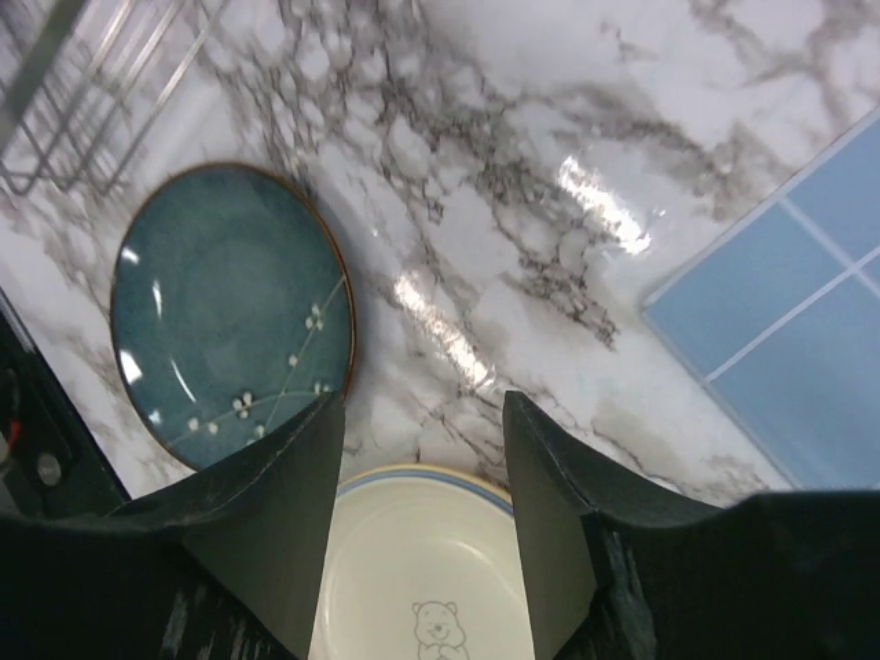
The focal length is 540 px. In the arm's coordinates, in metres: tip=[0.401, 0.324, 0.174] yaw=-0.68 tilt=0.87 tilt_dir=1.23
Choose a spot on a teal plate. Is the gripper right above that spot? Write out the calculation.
Teal plate: pixel (234, 308)
Where the gripper would land: (542, 349)
Error right in the picture ≈ -0.214 m
Error up in the picture ≈ 0.024 m
Picture right, in the arm's axes = (cos(yaw), sin(yaw)) = (cos(-0.68), sin(-0.68)) = (0.778, -0.629)
Picture up, in the arm's axes = (-sin(yaw), cos(yaw)) = (0.629, 0.778)
Move = error right * picture right + error up * picture up = -0.214 * (0.778, -0.629) + 0.024 * (0.629, 0.778) = (-0.151, 0.153) m
Target = tip + move = (0.401, 0.324) + (-0.151, 0.153) = (0.250, 0.477) m
Length of the move = sqrt((-0.151)^2 + 0.153^2) = 0.215 m
Lined up (within 0.02 m)? 0.215 >= 0.02, so no
